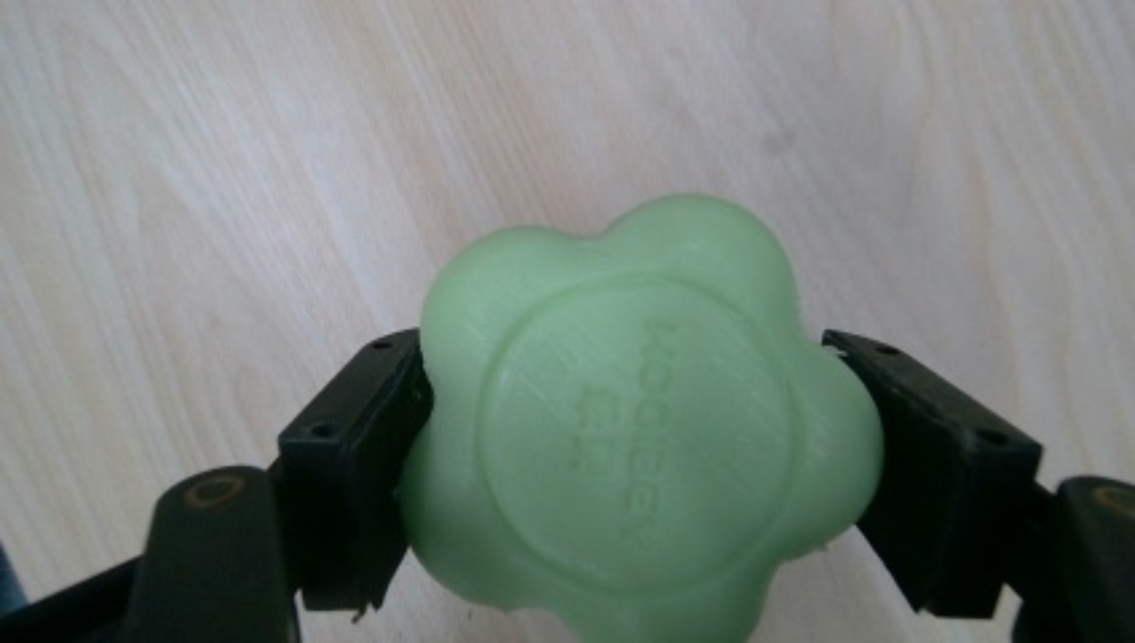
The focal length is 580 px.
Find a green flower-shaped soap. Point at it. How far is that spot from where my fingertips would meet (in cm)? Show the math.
Where the fingertips would meet: at (612, 355), depth ~ 11.2 cm
Green flower-shaped soap: at (649, 451), depth ~ 6.8 cm
Ahead = object depth - fingertip depth = 6.8 - 11.2 = -4.4 cm
Right of the fingertips ~ 0.1 cm
Down from the fingertips ~ 0.9 cm
Total distance = sqrt(ahead**2 + right**2 + down**2) = sqrt((-4.4)**2 + 0.1**2 + 0.9**2) = 4.5 cm
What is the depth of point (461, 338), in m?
0.073
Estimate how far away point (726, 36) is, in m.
0.144
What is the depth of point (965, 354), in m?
0.144
